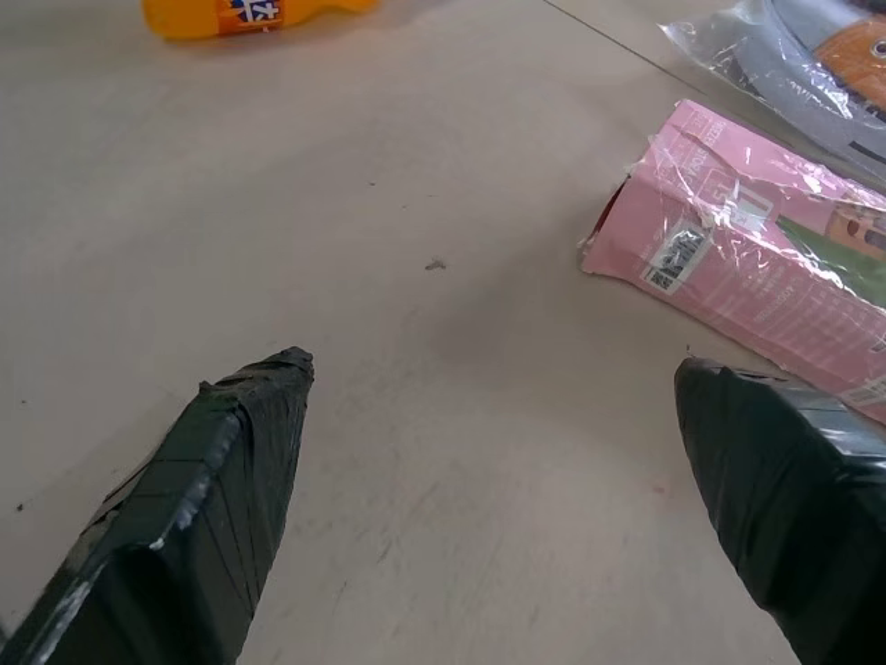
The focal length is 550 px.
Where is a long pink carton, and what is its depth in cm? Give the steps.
Pixel: (753, 270)
Edge pixels: (730, 338), (818, 167)
Apparent size = sqrt((818 - 730)**2 + (338 - 167)**2) = 192 px
True size ~ 6.8 cm
Depth = focal length * true size / apparent size = 550 * 6.8 / 192 = 19.5 cm
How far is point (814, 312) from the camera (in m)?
0.180
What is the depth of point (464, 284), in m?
0.189
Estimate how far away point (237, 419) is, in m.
0.070
